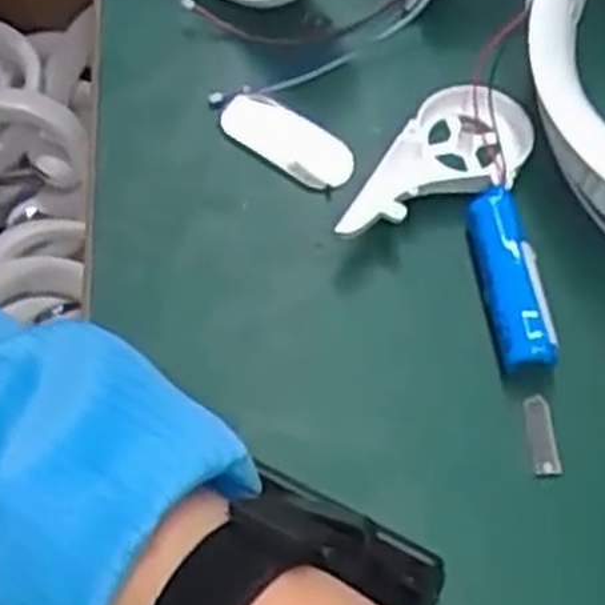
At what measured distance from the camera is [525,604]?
356 millimetres

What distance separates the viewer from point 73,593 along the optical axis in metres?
0.254

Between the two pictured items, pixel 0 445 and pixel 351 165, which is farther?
pixel 351 165

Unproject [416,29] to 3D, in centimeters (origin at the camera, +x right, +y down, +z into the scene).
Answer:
(5.2, -12.4, 47.2)

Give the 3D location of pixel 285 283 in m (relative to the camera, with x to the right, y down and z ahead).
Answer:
(-0.006, -0.008, 0.403)

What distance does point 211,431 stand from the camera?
286 mm

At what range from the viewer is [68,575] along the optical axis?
10.08 inches

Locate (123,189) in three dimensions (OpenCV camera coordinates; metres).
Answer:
(-0.071, -0.045, 0.414)

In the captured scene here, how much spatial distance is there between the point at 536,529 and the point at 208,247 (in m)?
0.159

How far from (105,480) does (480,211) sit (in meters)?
0.197

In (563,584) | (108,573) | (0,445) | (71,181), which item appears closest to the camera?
(108,573)

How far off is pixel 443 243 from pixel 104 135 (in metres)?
0.143

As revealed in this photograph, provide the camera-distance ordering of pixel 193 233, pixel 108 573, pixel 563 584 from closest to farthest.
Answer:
pixel 108 573, pixel 563 584, pixel 193 233

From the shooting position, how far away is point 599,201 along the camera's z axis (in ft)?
1.352

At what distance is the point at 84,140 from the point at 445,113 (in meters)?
0.874

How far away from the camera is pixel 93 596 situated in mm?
252

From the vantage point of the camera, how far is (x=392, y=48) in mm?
468

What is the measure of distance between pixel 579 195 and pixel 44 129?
3.109 ft

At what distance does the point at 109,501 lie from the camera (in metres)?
0.261

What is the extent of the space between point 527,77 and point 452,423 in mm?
150

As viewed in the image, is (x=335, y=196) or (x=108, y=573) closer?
(x=108, y=573)

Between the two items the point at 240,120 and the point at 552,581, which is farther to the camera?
the point at 240,120

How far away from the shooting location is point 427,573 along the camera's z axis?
1.012 feet
